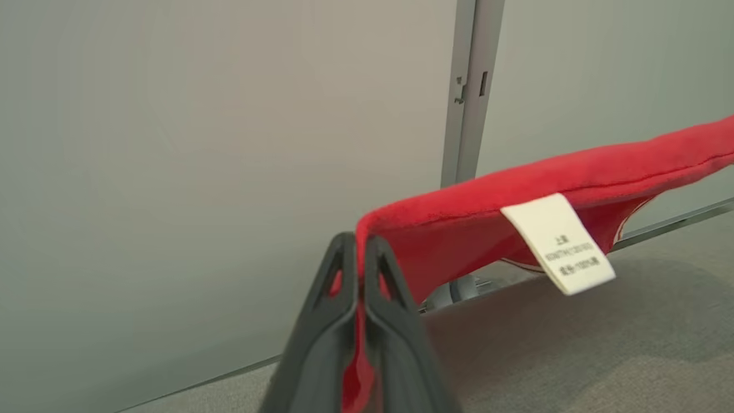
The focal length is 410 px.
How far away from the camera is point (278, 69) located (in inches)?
14.47

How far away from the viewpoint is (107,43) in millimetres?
306

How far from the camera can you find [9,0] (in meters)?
0.271

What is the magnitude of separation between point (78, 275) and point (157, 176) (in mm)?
132

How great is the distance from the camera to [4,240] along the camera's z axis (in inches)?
13.20

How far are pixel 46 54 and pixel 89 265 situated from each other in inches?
7.76

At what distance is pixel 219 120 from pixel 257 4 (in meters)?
0.104

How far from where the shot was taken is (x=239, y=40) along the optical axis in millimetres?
342

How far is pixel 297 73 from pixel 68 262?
0.286 metres

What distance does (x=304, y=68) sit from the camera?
0.376 metres

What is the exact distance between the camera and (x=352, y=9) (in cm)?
37.0

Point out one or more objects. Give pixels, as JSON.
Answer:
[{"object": "garment", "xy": [563, 182]}]

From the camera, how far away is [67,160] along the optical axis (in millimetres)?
330

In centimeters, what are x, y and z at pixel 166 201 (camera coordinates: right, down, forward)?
(-19.7, -0.5, 38.5)

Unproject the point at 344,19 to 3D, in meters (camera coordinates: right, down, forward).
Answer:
(-0.021, -0.169, 0.371)
